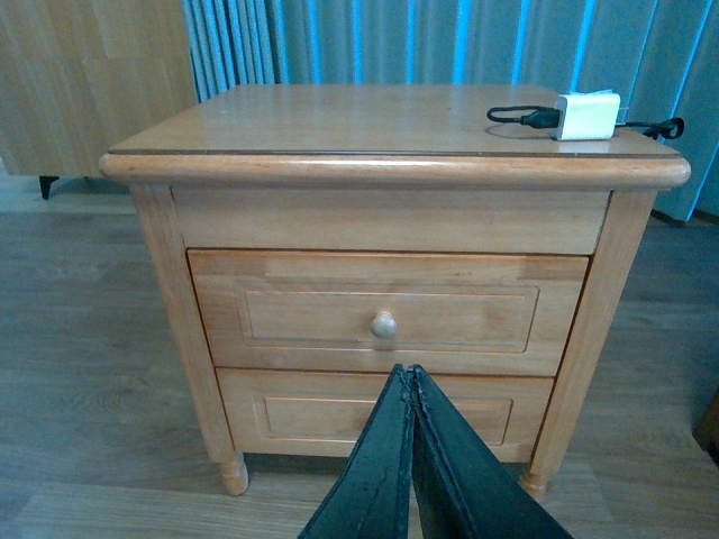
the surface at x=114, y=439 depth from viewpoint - 72.2 centimeters
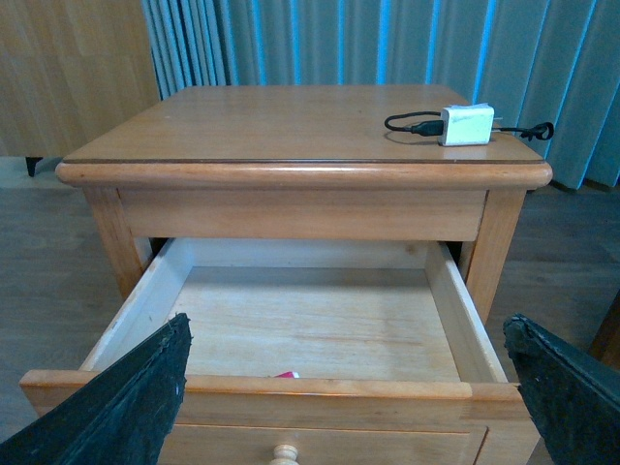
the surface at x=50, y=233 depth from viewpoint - 123.1 centimeters
